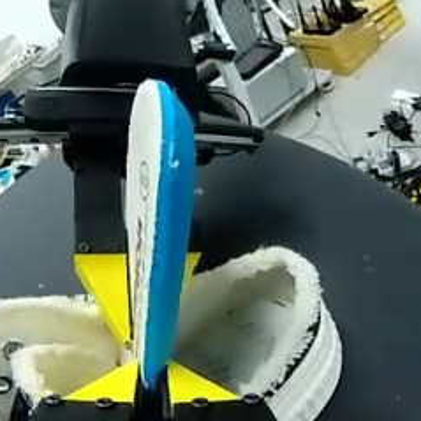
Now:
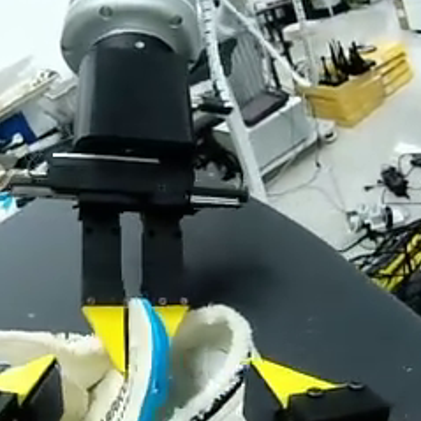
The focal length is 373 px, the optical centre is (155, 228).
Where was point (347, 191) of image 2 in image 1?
[350, 138]
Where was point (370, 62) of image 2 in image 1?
[362, 9]
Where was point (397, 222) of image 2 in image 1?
[404, 166]
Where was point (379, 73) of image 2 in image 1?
[372, 20]
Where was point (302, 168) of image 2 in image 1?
[302, 118]
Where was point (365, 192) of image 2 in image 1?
[369, 138]
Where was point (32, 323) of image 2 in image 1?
[42, 291]
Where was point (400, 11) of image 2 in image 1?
out of view
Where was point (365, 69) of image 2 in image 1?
[357, 17]
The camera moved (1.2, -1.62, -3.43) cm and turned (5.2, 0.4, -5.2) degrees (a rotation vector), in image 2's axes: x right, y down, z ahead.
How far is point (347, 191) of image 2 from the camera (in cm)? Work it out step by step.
Same point in image 1: (350, 138)
Lens distortion: too large to triangulate
Depth by eye: about 147.9 cm
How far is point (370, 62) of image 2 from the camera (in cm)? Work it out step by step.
Same point in image 1: (362, 9)
Lens distortion: too large to triangulate
Depth by eye: about 184.0 cm
